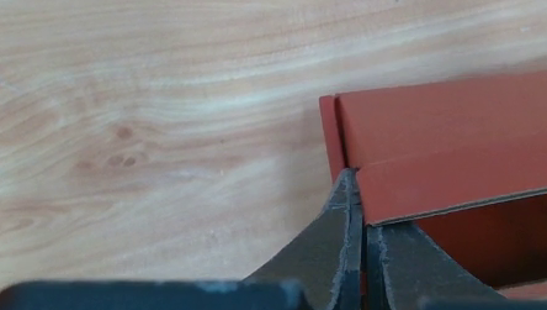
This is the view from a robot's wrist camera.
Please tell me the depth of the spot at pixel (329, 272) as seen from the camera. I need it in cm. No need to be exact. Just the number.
8
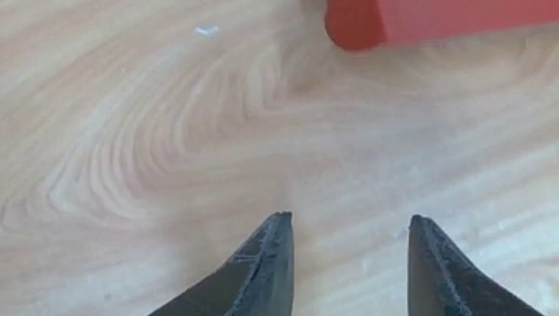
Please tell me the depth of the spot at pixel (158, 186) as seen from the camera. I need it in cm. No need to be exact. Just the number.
20
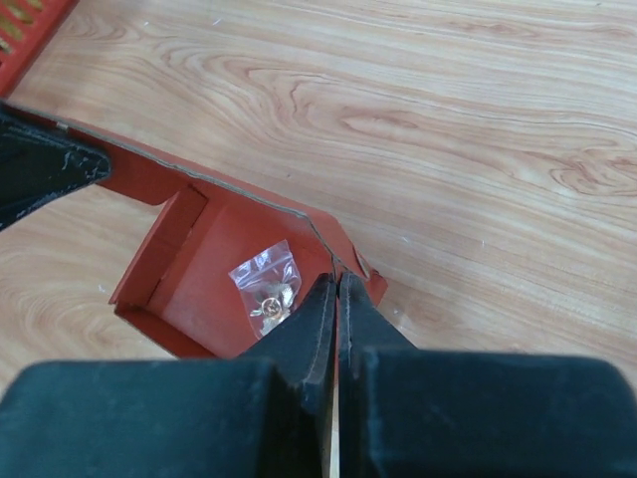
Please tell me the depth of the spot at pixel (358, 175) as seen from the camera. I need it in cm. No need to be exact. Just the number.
26
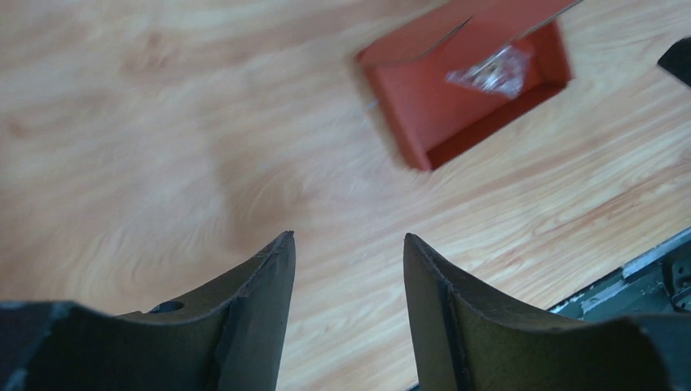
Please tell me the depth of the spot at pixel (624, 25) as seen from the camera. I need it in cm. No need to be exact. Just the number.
28
